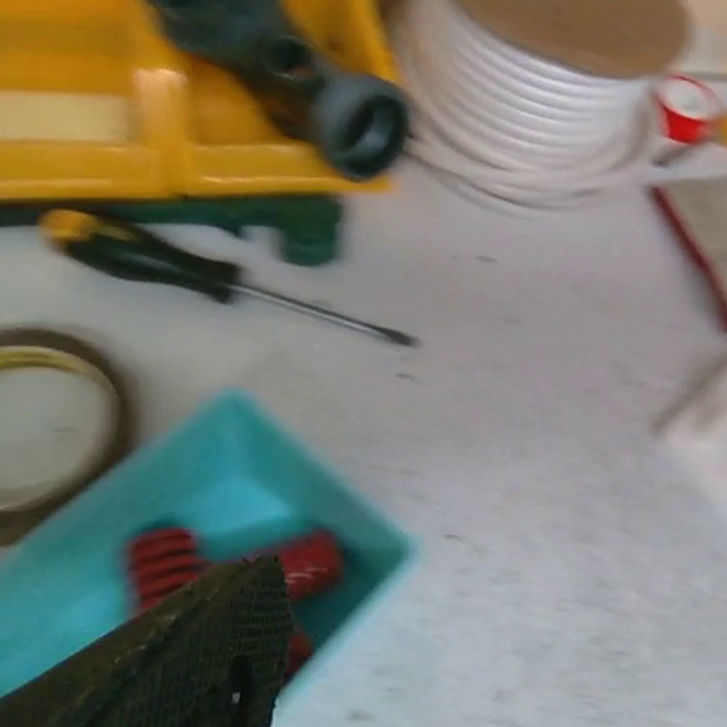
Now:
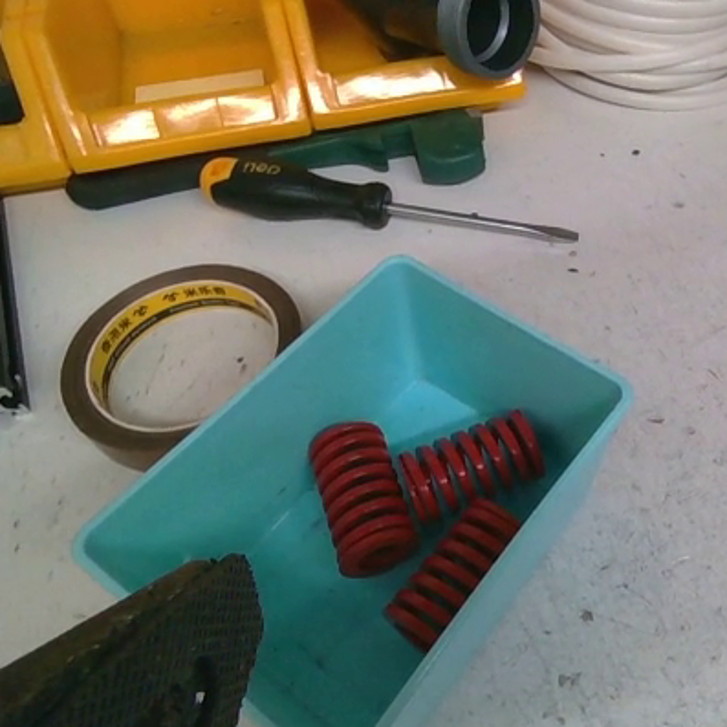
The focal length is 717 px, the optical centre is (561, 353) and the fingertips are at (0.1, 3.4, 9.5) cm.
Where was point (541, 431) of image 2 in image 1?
[343, 548]
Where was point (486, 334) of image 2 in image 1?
[304, 468]
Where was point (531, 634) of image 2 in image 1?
out of view
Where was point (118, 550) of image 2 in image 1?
out of view
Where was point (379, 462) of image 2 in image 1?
[190, 569]
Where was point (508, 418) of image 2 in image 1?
[315, 536]
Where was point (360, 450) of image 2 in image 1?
[173, 557]
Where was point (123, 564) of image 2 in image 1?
out of view
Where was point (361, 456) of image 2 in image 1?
[174, 564]
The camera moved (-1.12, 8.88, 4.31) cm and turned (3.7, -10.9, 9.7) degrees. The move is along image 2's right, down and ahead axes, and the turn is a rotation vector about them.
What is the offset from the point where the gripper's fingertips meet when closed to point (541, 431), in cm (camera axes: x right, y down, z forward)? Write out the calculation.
In image 1: (343, 548)
Lens distortion: small
With the camera's turn undone = (343, 548) rotated by (-3.7, 10.9, -9.7) degrees = (521, 613)
Shift in y = 613 - 431 = 182 px
Pixels from centre = 613 - 353 = 260 px
Depth = (focal length · move down - pixels from centre · move ahead) / shift = (717 · 8.88 - 260 · 4.31) / 182 = (6366.96 - 1120.6) / 182 = 5246.36 / 182 = 28.8 cm
Right of the camera = (x - centre x) · depth / focal length = (541 - 561) · 28.8 / 717 = -0.8 cm
Down from the camera = (y - centre y) · depth / focal length = (431 - 353) · 28.8 / 717 = 3.1 cm
Offset = (right, down, depth) - fingertips = (-0.8, 3.1, 28.8) - (0.1, 3.4, 9.5) = (-0.9, -0.3, 19.3) cm
Between the fingers? no
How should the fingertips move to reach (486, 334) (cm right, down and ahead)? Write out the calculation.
In image 1: (304, 468)
Lens distortion: small
With the camera's turn undone = (304, 468) rotated by (-3.7, 10.9, -9.7) degrees = (472, 539)
Shift in y = 539 - 334 = 205 px
Pixels from centre = 539 - 353 = 186 px
Depth = (focal length · move down - pixels from centre · move ahead) / shift = (717 · 8.88 - 186 · 4.31) / 205 = (6366.96 - 801.66) / 205 = 5565.3 / 205 = 27.1 cm
Right of the camera = (x - centre x) · depth / focal length = (486 - 561) · 27.1 / 717 = -2.8 cm
Down from the camera = (y - centre y) · depth / focal length = (334 - 353) · 27.1 / 717 = -0.7 cm
Offset = (right, down, depth) - fingertips = (-2.8, -0.7, 27.1) - (0.1, 3.4, 9.5) = (-2.9, -4.1, 17.6) cm
Between the fingers? no
